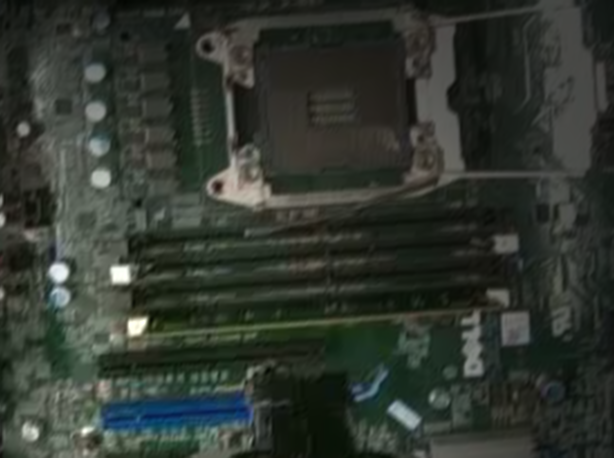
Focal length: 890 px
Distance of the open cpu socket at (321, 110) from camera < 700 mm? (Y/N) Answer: Y
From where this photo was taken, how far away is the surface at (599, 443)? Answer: 374 mm
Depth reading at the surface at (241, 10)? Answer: 341 mm
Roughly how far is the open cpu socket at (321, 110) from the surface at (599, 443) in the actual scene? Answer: 177 mm
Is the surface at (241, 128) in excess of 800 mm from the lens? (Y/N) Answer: N
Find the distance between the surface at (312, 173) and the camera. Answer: 350 mm
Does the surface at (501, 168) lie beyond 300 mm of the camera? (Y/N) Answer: Y
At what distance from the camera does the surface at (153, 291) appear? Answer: 345 mm
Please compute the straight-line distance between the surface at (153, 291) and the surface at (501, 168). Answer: 146 mm
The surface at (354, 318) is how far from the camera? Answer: 353 mm
